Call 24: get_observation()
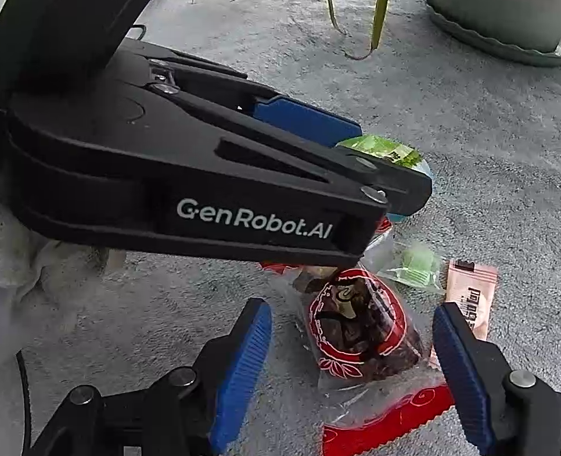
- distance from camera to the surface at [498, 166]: 155 mm
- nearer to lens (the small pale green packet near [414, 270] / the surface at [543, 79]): the small pale green packet near [414, 270]
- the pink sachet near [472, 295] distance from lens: 126 mm
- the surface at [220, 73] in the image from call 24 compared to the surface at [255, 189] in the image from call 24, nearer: the surface at [255, 189] in the image from call 24
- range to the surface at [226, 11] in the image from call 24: 302 mm
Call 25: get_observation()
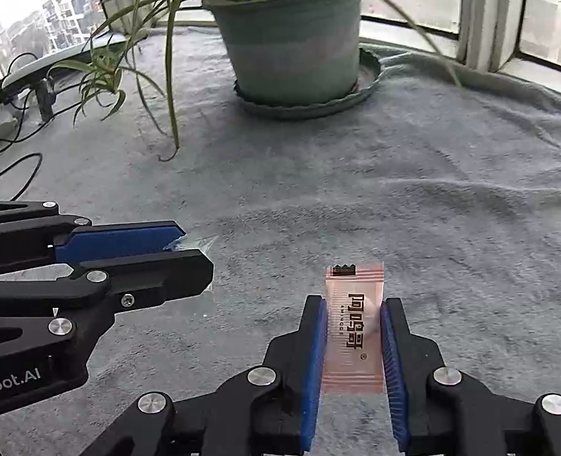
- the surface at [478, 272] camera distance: 180 mm
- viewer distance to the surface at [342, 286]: 129 mm
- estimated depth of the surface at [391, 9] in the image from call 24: 257 mm
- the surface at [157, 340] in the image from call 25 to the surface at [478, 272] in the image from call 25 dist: 190 mm
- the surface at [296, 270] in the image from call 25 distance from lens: 208 mm
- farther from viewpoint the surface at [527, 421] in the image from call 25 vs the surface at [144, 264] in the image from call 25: the surface at [144, 264] in the image from call 25
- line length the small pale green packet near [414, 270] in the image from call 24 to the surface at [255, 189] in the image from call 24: 98 mm
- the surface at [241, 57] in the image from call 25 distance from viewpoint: 283 mm
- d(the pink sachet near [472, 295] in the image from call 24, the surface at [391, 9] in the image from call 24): 254 mm
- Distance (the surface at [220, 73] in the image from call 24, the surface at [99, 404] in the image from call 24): 122 mm
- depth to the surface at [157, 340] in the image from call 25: 197 mm
